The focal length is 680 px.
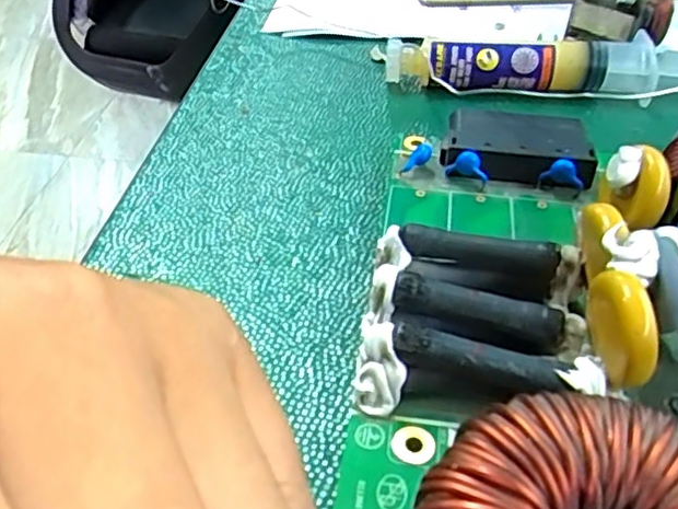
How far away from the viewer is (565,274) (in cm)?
14.3

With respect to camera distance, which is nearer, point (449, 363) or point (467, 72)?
point (449, 363)

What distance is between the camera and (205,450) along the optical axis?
0.336 ft

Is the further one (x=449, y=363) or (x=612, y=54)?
(x=612, y=54)

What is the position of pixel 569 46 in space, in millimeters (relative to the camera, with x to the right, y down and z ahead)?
(79, -71, 230)

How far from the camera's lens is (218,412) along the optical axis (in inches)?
4.07

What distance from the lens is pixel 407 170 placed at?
185 millimetres

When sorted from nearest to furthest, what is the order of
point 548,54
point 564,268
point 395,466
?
point 395,466
point 564,268
point 548,54

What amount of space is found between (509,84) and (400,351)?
0.466 ft

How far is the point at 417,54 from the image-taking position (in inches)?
9.02

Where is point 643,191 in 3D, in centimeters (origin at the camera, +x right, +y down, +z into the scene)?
(6.9, -1.4, 15.2)

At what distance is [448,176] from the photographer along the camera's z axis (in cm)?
18.5

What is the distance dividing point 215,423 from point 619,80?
19.6cm

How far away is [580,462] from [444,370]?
36mm

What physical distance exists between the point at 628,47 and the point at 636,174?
10.6 centimetres

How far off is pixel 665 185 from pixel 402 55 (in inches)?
4.41

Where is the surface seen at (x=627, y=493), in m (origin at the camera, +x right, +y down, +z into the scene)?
(0.039, 0.032, 0.092)

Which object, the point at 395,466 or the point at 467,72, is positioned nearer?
the point at 395,466

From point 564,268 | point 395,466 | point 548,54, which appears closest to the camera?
point 395,466

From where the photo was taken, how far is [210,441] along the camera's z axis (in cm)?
10.3

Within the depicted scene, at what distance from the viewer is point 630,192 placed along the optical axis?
15.3 cm

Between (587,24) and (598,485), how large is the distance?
21.6 cm

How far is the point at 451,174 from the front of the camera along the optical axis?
185mm
